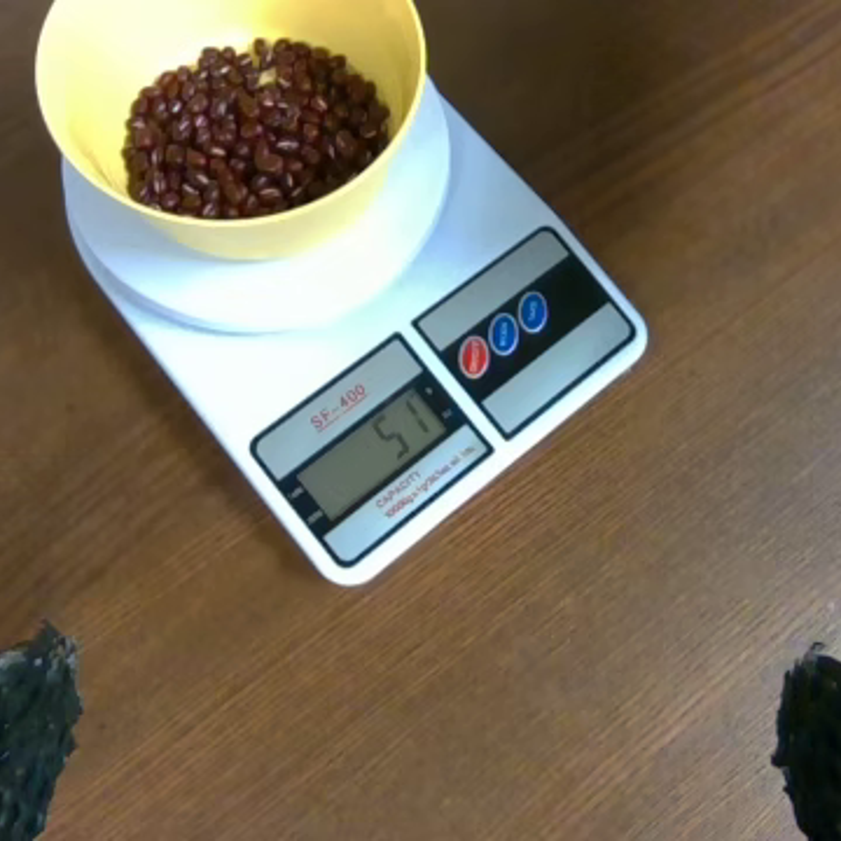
(1) How far is it, along the gripper's heading, from the fingertips to the pale-yellow bowl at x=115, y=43?
Solution: 21.6 centimeters
(2) How far is it, along the gripper's heading, from the fingertips to the display?
Solution: 17.2 centimeters
(3) How far is it, along the gripper's heading, from the fingertips to the scale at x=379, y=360?
Solution: 18.5 centimeters
(4) What's the left-right separation from the fingertips to the pale-yellow bowl?
Solution: left 11.0 centimeters
(5) If I wanted my jaws lined up with the display, how far would I slide sideways?
Solution: left 1.4 centimeters
(6) How should I move, left or right, to get my gripper in line with the scale?
Solution: left
